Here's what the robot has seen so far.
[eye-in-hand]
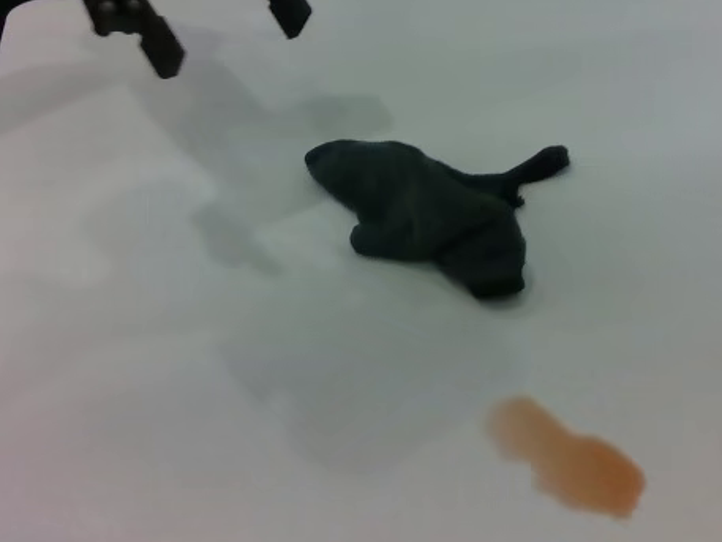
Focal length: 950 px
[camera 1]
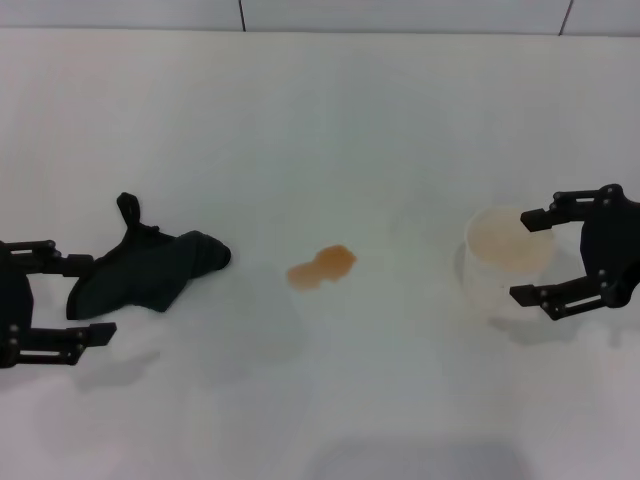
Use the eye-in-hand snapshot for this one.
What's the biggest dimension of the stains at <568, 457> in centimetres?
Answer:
approximately 6.6 cm
